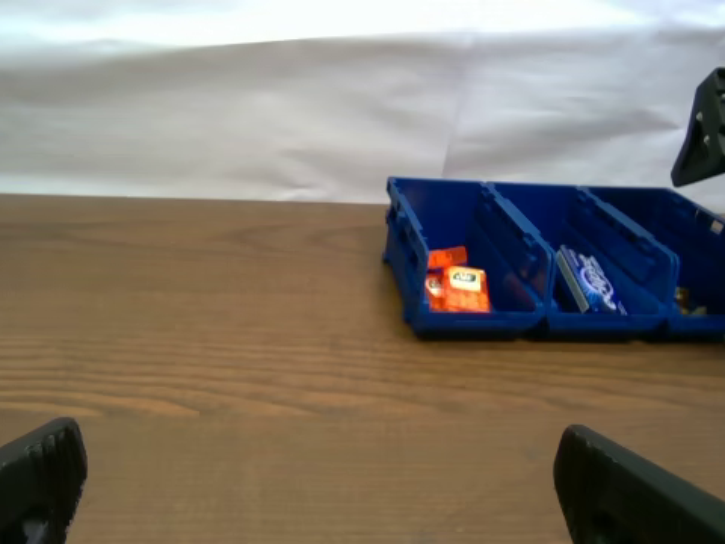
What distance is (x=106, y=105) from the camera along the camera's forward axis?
522 mm

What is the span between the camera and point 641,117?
62.1cm

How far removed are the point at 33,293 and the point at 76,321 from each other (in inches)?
2.41

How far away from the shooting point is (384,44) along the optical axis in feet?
1.75

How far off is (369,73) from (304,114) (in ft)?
0.28

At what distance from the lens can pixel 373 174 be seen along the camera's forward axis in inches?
24.05

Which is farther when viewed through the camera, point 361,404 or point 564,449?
point 361,404

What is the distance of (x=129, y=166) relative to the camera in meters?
0.56

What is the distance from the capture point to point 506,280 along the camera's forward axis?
434mm

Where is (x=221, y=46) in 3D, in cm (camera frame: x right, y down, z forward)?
(-15.1, -24.2, 51.0)

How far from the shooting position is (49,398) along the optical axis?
305mm

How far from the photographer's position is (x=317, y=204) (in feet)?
2.04

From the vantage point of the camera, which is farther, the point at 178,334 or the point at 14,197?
the point at 14,197

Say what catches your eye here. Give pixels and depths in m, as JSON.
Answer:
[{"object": "tray", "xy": [443, 212], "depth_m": 0.510}]

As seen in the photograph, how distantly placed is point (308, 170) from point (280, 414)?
1.154 ft

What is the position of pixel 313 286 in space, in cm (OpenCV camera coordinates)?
(-4.7, 1.3, 45.8)

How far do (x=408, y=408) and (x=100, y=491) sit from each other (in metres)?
0.20

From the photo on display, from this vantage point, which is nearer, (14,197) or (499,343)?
(499,343)
